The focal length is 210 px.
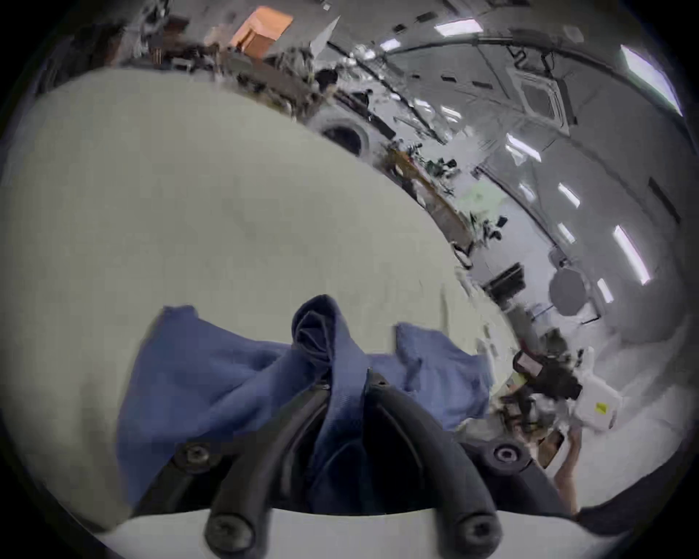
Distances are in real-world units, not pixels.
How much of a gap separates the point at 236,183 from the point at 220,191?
0.036 metres

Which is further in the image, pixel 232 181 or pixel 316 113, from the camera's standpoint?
pixel 316 113

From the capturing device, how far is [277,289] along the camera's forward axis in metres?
0.202

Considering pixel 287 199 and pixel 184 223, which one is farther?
pixel 287 199

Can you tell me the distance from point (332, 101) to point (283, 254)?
1428 mm

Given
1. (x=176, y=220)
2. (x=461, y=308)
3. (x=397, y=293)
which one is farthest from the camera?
(x=461, y=308)

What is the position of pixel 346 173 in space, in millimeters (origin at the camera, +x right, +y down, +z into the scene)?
(-10, -334, 592)

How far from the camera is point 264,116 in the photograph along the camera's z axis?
0.511 metres

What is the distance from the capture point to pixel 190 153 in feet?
0.680

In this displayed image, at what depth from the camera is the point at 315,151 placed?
0.549m

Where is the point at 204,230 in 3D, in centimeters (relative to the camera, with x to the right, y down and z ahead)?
(-14.9, -5.1, 17.5)

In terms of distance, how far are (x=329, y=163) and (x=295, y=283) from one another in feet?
1.591

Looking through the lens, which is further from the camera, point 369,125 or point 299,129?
point 369,125

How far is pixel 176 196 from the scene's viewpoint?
0.165 meters

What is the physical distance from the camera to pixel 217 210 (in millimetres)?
198

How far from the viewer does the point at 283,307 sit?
196mm

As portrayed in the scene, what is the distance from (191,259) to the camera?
0.152 metres

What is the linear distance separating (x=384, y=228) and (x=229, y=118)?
493mm

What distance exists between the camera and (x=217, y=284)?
0.524 ft

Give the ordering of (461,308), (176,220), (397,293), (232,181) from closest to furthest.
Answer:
(176,220) < (232,181) < (397,293) < (461,308)

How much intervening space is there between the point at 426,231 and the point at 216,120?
79.2 cm

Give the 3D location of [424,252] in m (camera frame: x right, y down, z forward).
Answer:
(0.222, -0.083, 0.591)

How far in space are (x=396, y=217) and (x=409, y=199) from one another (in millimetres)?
495
